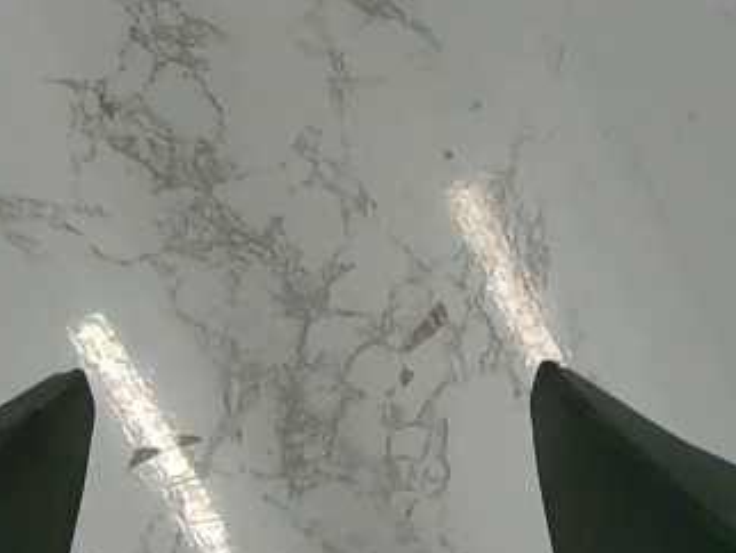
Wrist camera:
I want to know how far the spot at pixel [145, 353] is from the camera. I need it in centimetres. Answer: 35.2
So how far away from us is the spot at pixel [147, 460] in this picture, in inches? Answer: 14.1
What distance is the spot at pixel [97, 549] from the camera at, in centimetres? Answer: 35.8
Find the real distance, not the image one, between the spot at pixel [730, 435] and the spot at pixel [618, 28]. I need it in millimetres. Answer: 184
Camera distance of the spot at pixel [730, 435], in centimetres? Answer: 40.4
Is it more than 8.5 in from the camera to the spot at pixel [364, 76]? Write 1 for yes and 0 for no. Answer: 1
